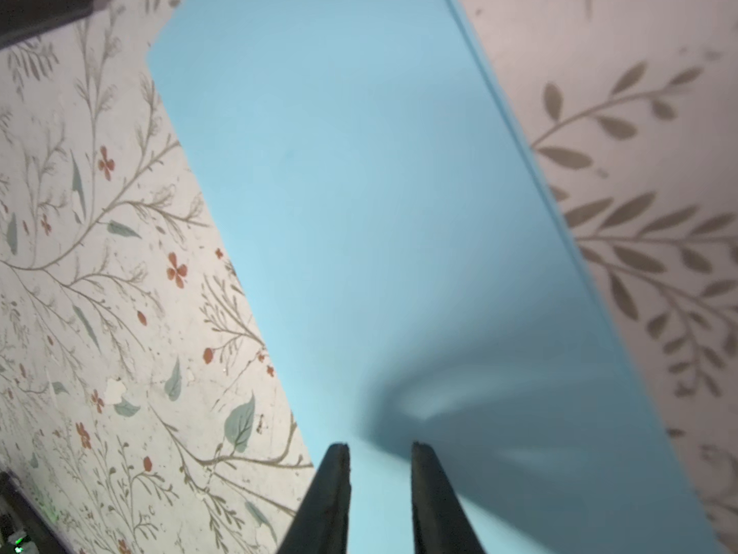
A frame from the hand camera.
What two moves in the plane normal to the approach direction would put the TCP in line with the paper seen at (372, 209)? Left: 1mm, up: 58mm
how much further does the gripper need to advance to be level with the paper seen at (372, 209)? Around 30mm
